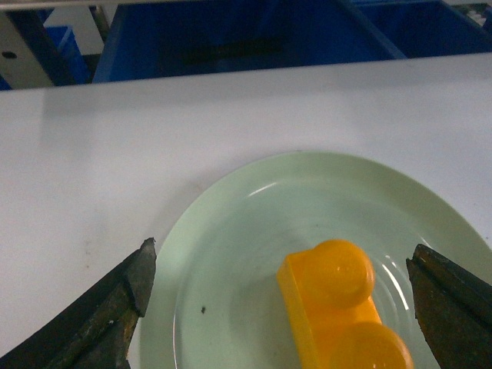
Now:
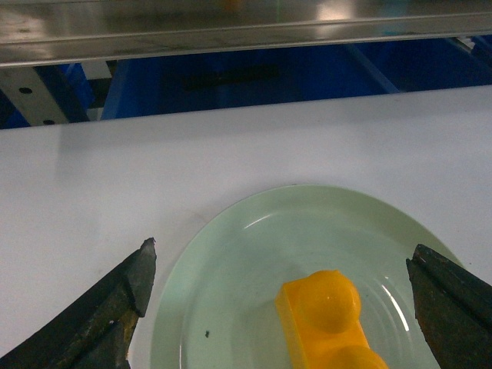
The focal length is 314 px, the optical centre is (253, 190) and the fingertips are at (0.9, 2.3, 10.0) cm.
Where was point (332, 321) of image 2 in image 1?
[341, 296]
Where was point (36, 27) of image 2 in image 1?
out of view
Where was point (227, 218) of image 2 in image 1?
[224, 188]
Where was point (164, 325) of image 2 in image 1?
[156, 302]
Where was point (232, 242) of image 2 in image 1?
[230, 213]
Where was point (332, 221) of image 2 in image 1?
[339, 191]
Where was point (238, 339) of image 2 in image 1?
[237, 315]
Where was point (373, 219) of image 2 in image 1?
[383, 189]
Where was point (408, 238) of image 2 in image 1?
[420, 209]
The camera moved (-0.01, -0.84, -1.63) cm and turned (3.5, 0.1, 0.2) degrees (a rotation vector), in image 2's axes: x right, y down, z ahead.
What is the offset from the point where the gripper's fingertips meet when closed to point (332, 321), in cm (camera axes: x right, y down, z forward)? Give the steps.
Match in image 1: (341, 296)
Lens distortion: small
Without the rotation = (341, 296) rotated by (-3.5, -0.1, -0.2) degrees = (343, 317)
Disparity in x = 343 - 332 = 11 px
Pixels from centre = 343 - 253 = 90 px
Depth = (focal length * move right - pixels from centre * move ahead) / disparity = (314 * (-0.01) - 90 * (-1.63)) / 11 = (-3.14 - (-146.7)) / 11 = 143.56 / 11 = 13.1 cm
Right of the camera = (x - centre x) * depth / focal length = (332 - 253) * 13.1 / 314 = 3.3 cm
Down from the camera = (y - centre y) * depth / focal length = (321 - 190) * 13.1 / 314 = 5.5 cm
From the fingertips = (right, down, depth) - fingertips = (3.3, 5.5, 13.1) - (0.9, 2.3, 10.0) = (2.4, 3.2, 3.1) cm
Would the fingertips close on that exact spot? no
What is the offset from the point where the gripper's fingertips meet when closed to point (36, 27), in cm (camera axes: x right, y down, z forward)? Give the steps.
Match in image 1: out of view, so can't triangulate
Estimated depth: about 18.4 cm
Right of the camera = (x - centre x) * depth / focal length = (36 - 253) * 18.4 / 314 = -12.7 cm
Down from the camera = (y - centre y) * depth / focal length = (27 - 190) * 18.4 / 314 = -9.6 cm
From the fingertips = (right, down, depth) - fingertips = (-12.7, -9.6, 18.4) - (0.9, 2.3, 10.0) = (-13.6, -11.9, 8.4) cm
Would the fingertips close on that exact spot? no
